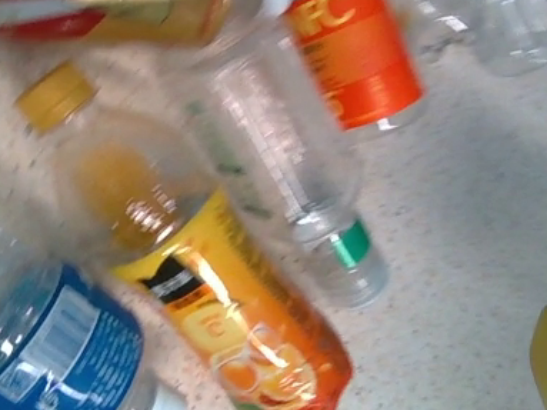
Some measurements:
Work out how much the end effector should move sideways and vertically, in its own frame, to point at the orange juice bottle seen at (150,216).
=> 0.042 meters left, 0.061 meters down
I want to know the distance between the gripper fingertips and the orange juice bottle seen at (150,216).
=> about 0.137 meters
